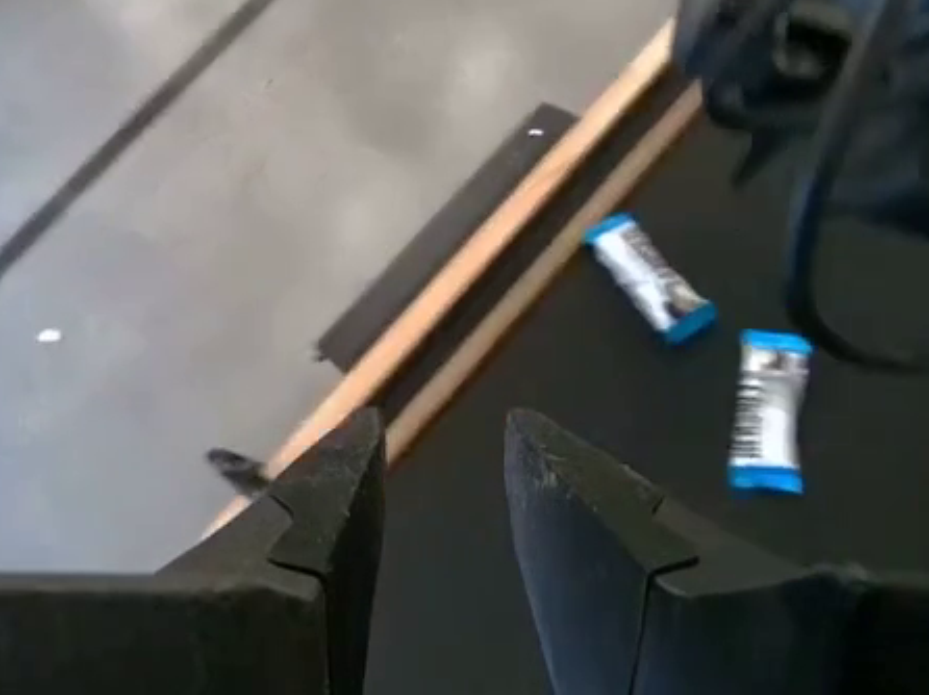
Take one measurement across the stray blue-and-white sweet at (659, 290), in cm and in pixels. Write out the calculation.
True size: about 9.2 cm
Endpoints: (599, 224), (697, 332)
Apparent size = sqrt((697 - 599)^2 + (332 - 224)^2) = 146 px
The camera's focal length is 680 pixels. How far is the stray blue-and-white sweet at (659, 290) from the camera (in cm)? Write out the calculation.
Depth = focal length * true size / apparent size = 680 * 9.2 / 146 = 42.8 cm
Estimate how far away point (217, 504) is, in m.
1.37
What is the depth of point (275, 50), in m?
1.75
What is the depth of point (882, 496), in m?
0.36
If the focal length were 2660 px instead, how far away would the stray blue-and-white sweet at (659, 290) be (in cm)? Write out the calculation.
Depth = focal length * true size / apparent size = 2660 * 9.2 / 146 = 167.6 cm
